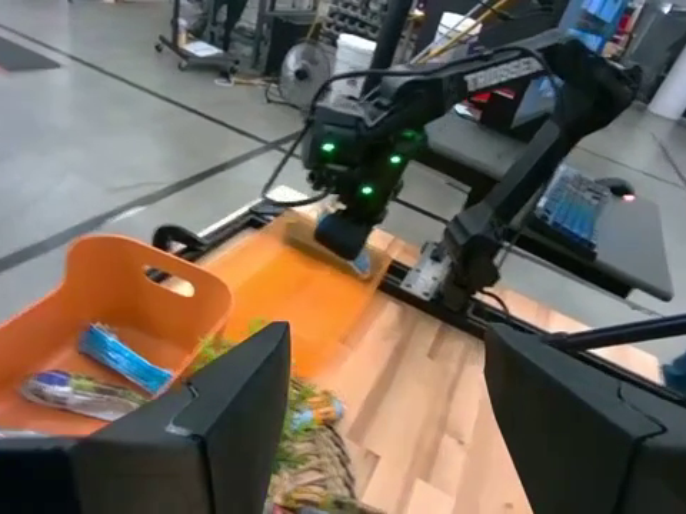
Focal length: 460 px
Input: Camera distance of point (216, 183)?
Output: That's 257.3 centimetres.
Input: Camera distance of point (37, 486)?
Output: That's 3.5 centimetres.
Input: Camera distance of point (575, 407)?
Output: That's 7.0 centimetres.
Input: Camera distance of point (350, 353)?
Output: That's 61.3 centimetres.
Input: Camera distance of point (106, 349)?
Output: That's 47.8 centimetres.
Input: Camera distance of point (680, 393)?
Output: That's 66.2 centimetres.
